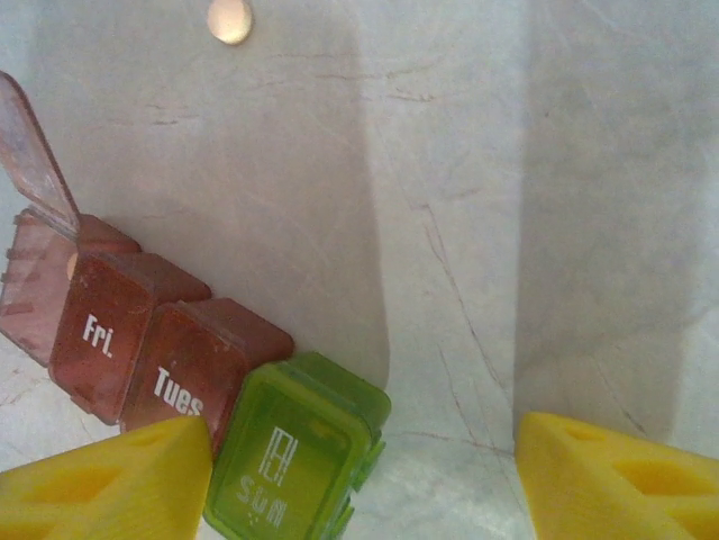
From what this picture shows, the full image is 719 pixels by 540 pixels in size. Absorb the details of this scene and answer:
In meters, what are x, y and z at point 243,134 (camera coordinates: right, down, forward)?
(-0.029, -0.036, 0.116)

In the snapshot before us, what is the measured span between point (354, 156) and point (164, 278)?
2.16 inches

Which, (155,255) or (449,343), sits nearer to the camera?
(449,343)

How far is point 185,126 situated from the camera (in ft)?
0.403

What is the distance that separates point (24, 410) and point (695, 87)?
21.4cm

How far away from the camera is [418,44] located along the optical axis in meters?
0.097

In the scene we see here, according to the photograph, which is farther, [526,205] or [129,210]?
[129,210]

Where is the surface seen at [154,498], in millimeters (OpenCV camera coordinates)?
(-32, 36, 69)

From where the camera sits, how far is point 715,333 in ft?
0.261

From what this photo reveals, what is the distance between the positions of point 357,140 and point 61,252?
0.084 meters

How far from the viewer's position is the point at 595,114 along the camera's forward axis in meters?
0.085

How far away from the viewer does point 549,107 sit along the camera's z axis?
88 millimetres

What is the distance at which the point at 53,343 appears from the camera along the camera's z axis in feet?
0.396

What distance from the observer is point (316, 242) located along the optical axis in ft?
0.359

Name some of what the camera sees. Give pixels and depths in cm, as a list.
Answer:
- containers [191, 371]: 9.6 cm

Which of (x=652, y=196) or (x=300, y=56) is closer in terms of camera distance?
(x=652, y=196)

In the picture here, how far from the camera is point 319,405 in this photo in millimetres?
84

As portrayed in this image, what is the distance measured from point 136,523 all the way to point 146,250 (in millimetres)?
85
